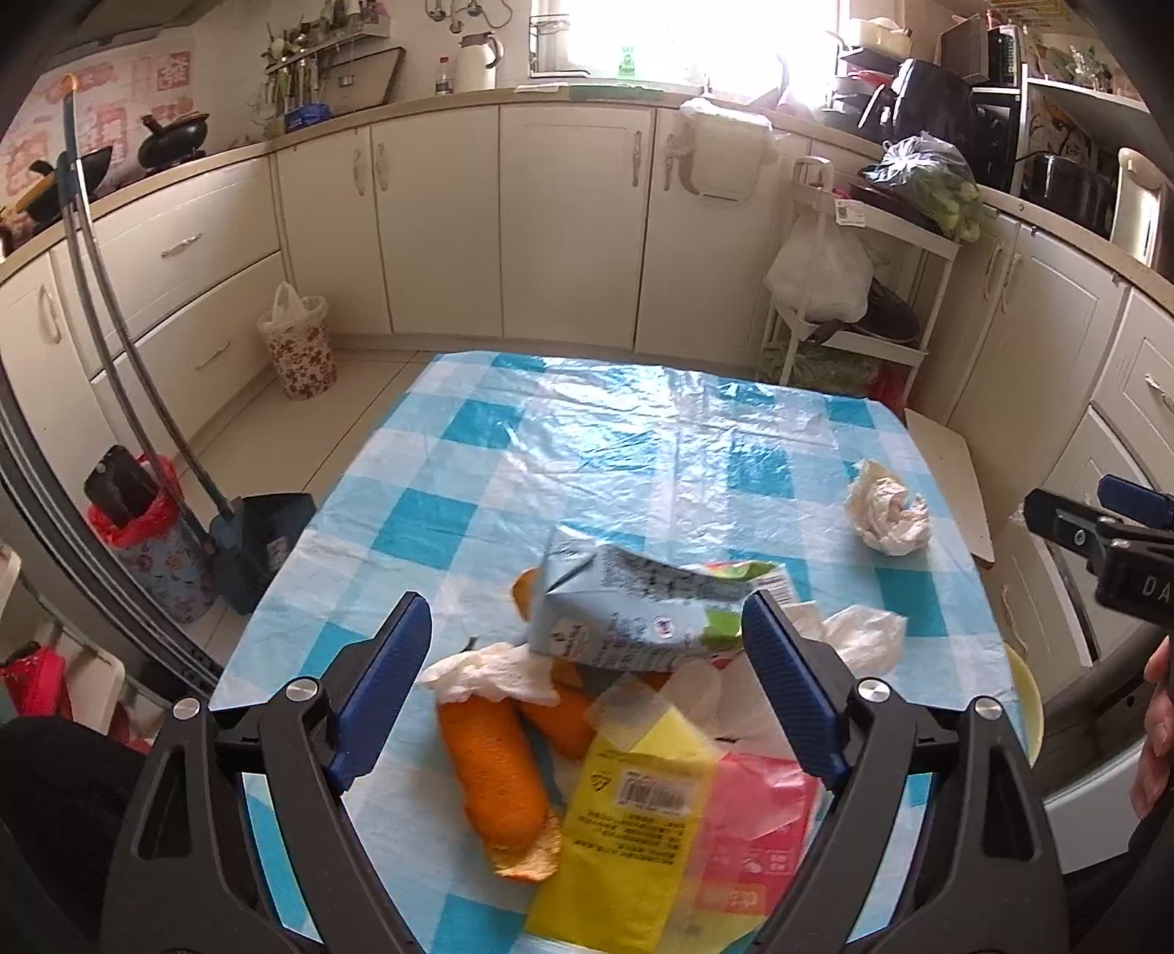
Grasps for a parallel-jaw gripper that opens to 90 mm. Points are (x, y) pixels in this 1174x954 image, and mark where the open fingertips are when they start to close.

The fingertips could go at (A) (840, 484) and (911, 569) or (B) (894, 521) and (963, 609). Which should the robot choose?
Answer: A

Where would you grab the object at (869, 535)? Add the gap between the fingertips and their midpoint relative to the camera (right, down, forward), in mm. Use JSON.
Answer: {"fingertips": [[839, 487], [929, 556]], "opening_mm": 90, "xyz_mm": [221, 32, 278]}

